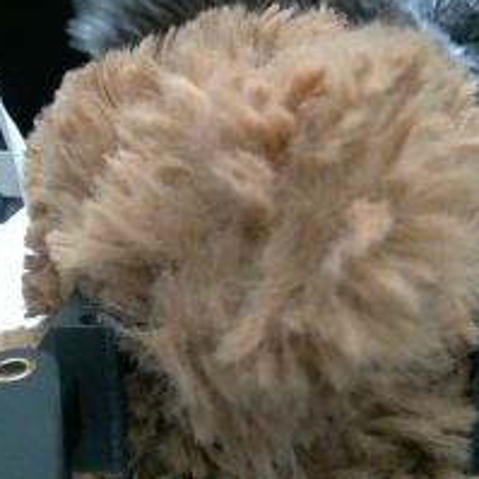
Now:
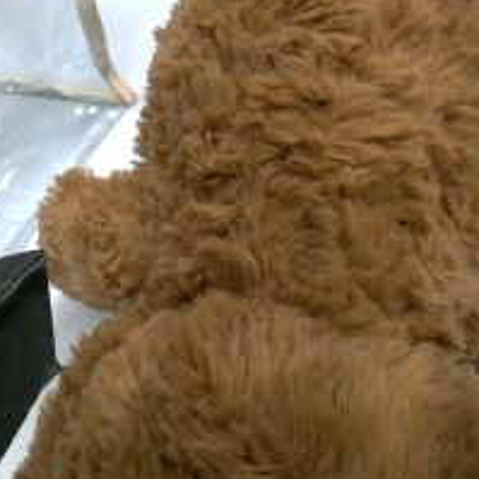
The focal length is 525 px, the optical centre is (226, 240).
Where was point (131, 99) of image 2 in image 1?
hidden
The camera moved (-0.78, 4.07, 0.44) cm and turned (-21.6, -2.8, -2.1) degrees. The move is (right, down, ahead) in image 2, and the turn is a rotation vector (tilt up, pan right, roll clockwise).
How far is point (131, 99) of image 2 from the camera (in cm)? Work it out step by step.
Same point in image 1: hidden, so can't triangulate
Depth ≈ 36.1 cm
